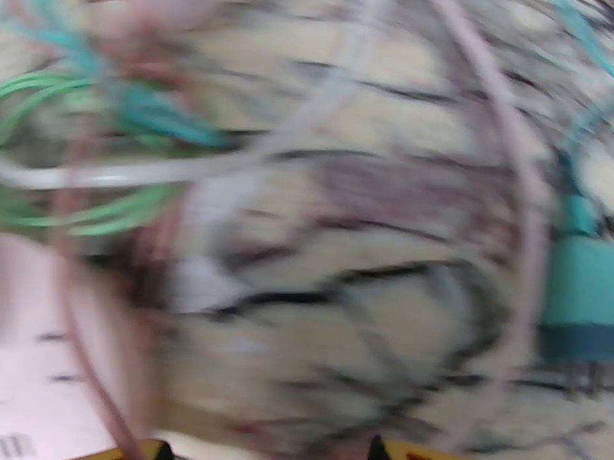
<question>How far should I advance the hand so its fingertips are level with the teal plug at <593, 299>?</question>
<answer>Approximately 0.038 m.</answer>
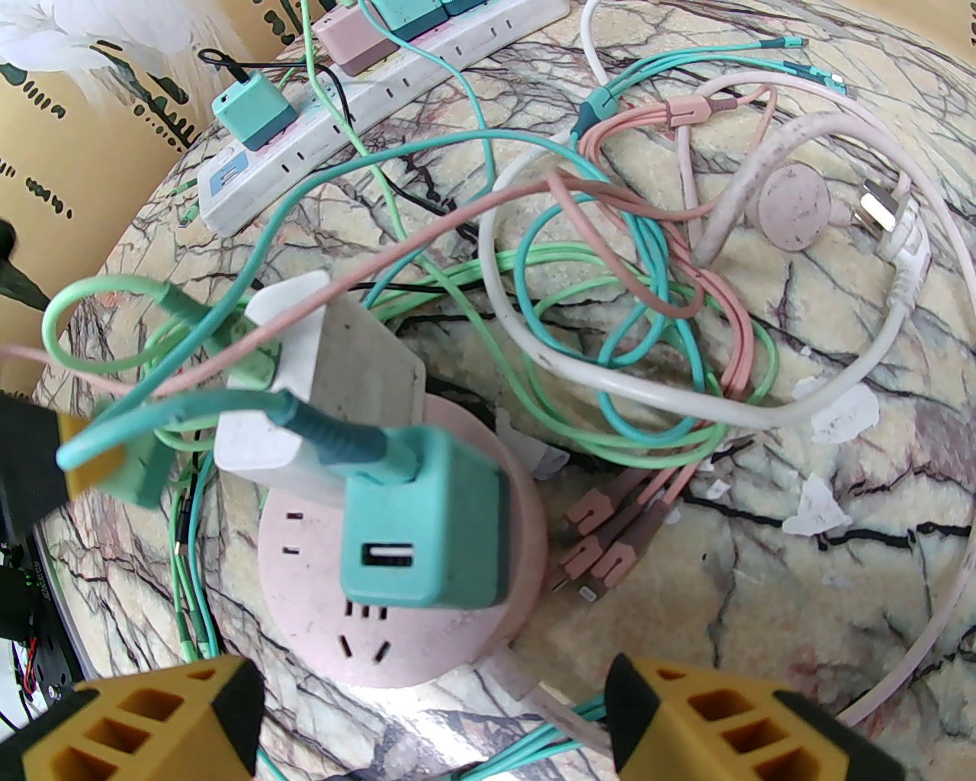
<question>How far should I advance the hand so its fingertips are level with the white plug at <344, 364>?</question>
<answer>Approximately 0.061 m.</answer>
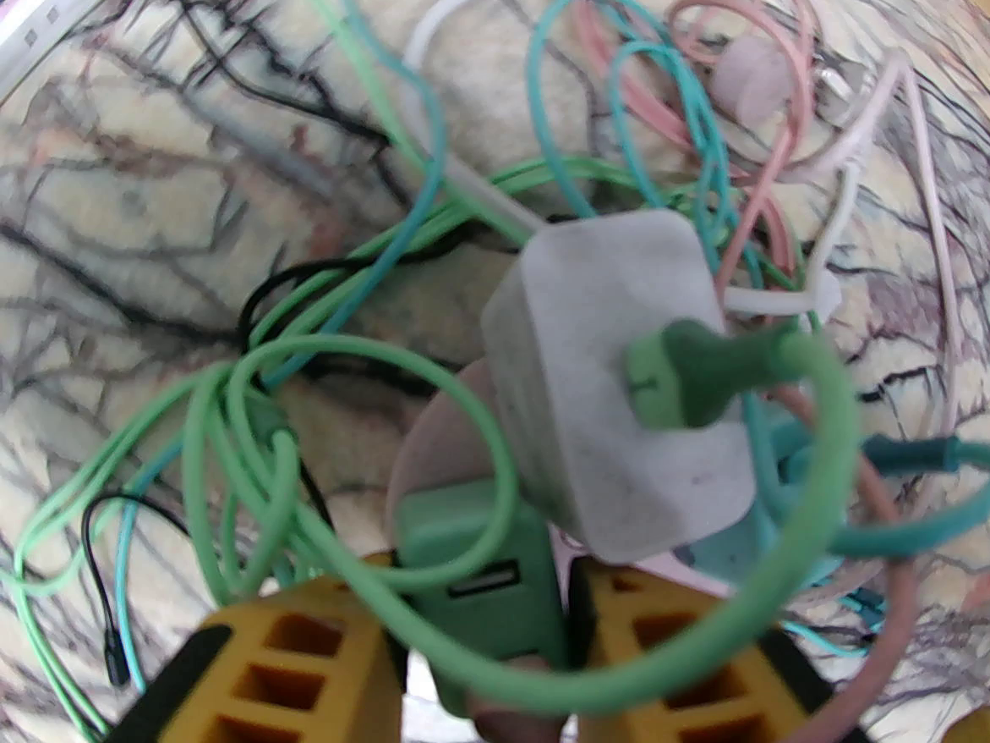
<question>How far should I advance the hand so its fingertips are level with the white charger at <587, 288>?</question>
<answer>Approximately 0.013 m.</answer>
